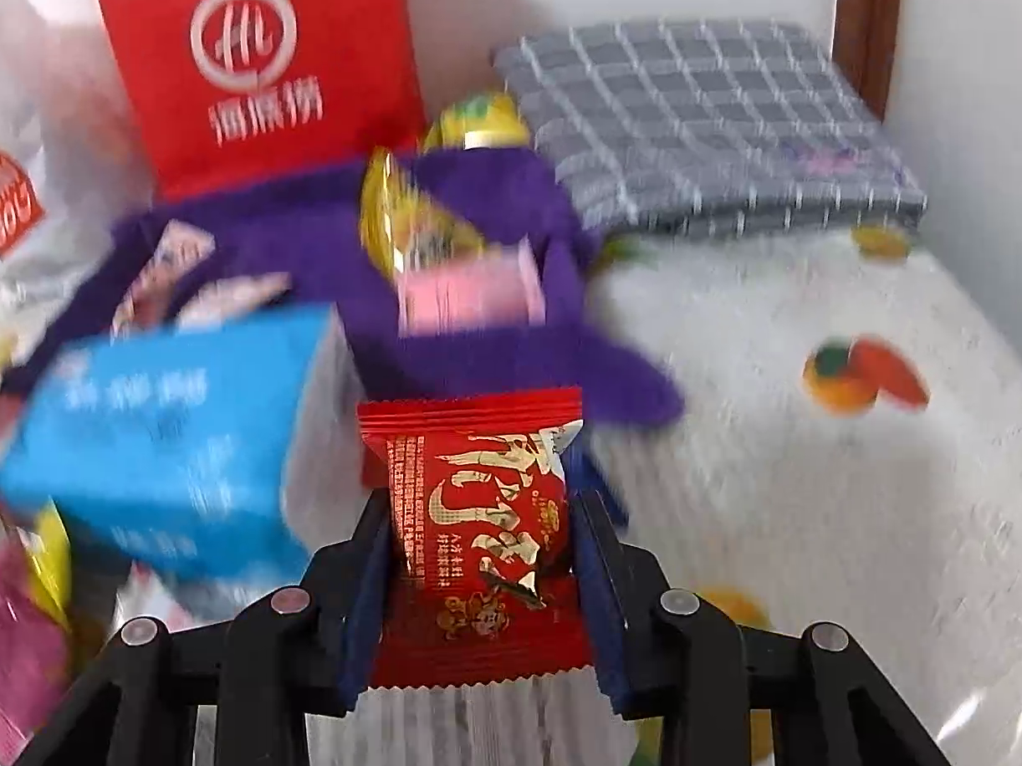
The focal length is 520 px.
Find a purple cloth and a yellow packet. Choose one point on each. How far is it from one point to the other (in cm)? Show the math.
Purple cloth: pixel (296, 224), depth ~ 36.0 cm
Yellow packet: pixel (407, 232), depth ~ 26.2 cm
Gap across the image ~ 10.8 cm
Depth gap = 36.0 - 26.2 = 9.8 cm
Total distance = sqrt(gap across the image**2 + depth gap**2) = sqrt(10.8**2 + 9.8**2) = 14.6 cm
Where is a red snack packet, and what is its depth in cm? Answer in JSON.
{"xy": [482, 605], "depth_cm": 9.6}
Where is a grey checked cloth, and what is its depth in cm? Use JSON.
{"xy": [714, 130], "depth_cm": 33.8}
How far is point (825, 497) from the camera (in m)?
0.17
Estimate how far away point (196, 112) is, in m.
0.32
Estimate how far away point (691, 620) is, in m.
0.07
